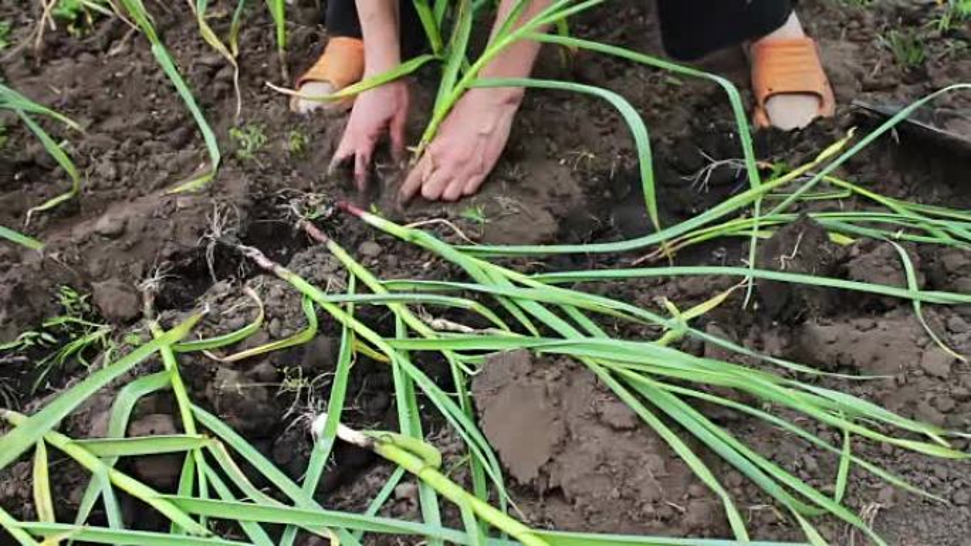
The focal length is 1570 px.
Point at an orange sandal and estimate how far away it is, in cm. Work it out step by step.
Location: (788, 74)
Edges: (751, 61), (832, 91)
Apparent span = √((832 - 751)² + (91 - 61)²) = 86 px
Actual span ≈ 10.5 cm
Distance = focal length × actual span / apparent span = 1570 × 10.5 / 86 = 191.7 cm
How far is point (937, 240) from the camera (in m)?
1.640
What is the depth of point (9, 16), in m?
2.053
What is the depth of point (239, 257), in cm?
175.6
